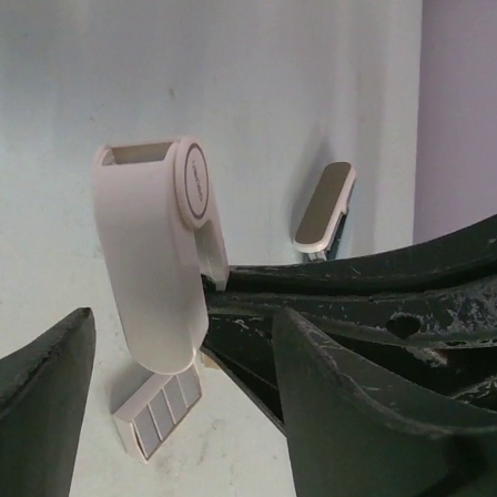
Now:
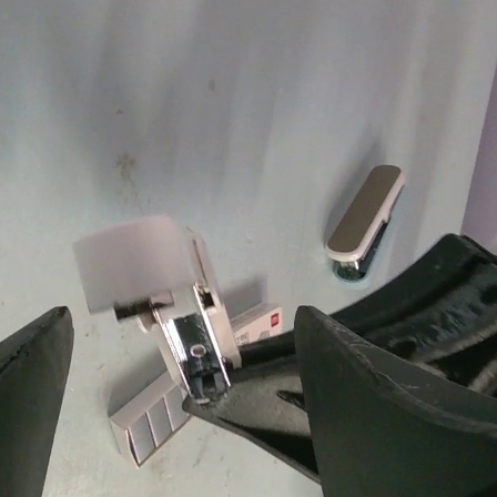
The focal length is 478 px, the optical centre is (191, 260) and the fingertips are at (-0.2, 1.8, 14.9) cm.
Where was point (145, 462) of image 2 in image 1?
[151, 458]
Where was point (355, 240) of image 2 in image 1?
[319, 231]
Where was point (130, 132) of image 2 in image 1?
[104, 136]
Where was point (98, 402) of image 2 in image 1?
[100, 399]
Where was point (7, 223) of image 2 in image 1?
out of view
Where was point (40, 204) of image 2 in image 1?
[28, 206]
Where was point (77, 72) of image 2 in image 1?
[50, 81]
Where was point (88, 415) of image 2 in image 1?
[92, 413]
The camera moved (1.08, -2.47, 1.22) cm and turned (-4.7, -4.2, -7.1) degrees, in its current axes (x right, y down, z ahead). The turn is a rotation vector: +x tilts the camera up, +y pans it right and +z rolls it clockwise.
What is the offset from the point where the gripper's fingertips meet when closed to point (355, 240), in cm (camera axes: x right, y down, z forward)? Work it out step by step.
In image 1: (319, 231)
Lens distortion: small
Without the rotation = (319, 231) rotated by (4.7, 4.2, 7.1) degrees = (364, 209)
Parallax in y = 209 - 240 = -31 px
Pixels from centre = 209 - 260 = -51 px
Depth = (focal length * move down - pixels from centre * move ahead) / parallax = (478 * (-2.47) - (-51) * 1.22) / (-31) = (-1180.66 - (-62.22)) / (-31) = -1118.44 / (-31) = 36.1 cm
Right of the camera = (x - centre x) * depth / focal length = (355 - 191) * 36.1 / 478 = 12.4 cm
Down from the camera = (y - centre y) * depth / focal length = (240 - 260) * 36.1 / 478 = -1.5 cm
Offset = (right, down, depth) - fingertips = (12.4, -1.5, 36.1) - (-0.2, 1.8, 14.9) = (12.6, -3.3, 21.2) cm
If I closed now, would that point be between the fingertips? no
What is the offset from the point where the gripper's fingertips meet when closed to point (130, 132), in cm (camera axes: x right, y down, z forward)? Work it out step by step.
In image 1: (104, 136)
Lens distortion: small
Without the rotation = (104, 136) rotated by (4.7, 4.2, 7.1) degrees = (157, 87)
Parallax in y = 87 - 132 = -45 px
Pixels from centre = 87 - 260 = -173 px
Depth = (focal length * move down - pixels from centre * move ahead) / parallax = (478 * (-2.47) - (-173) * 1.22) / (-45) = (-1180.66 - (-211.06)) / (-45) = -969.6 / (-45) = 21.5 cm
Right of the camera = (x - centre x) * depth / focal length = (130 - 191) * 21.5 / 478 = -2.7 cm
Down from the camera = (y - centre y) * depth / focal length = (132 - 260) * 21.5 / 478 = -5.8 cm
Offset = (right, down, depth) - fingertips = (-2.7, -5.8, 21.5) - (-0.2, 1.8, 14.9) = (-2.5, -7.6, 6.6) cm
If I closed now, would that point be between the fingertips? no
